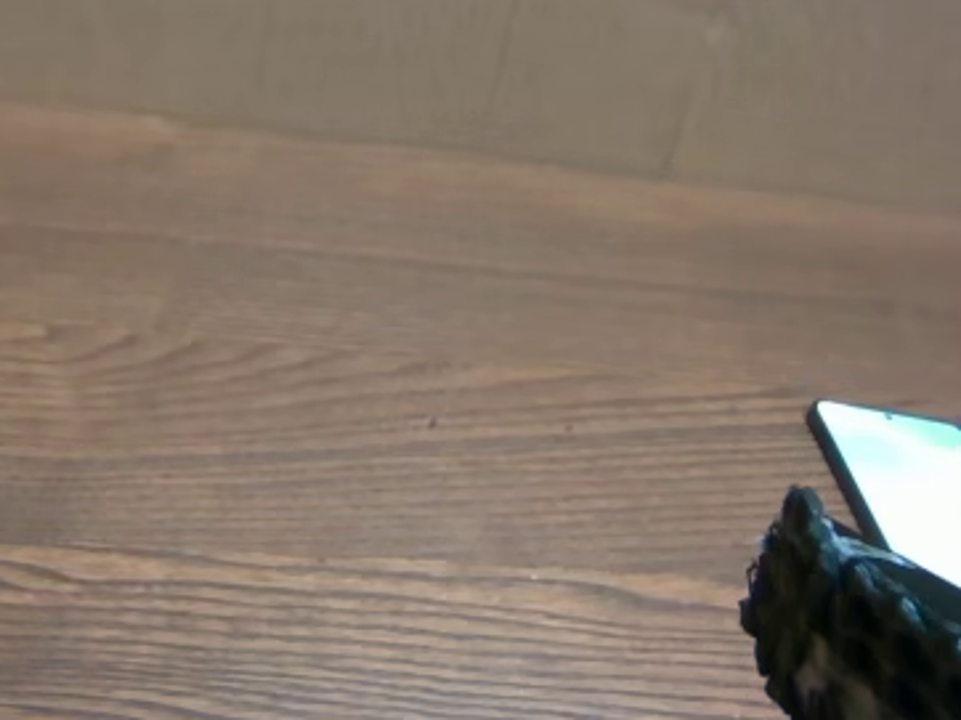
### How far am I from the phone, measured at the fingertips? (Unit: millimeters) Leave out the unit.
369

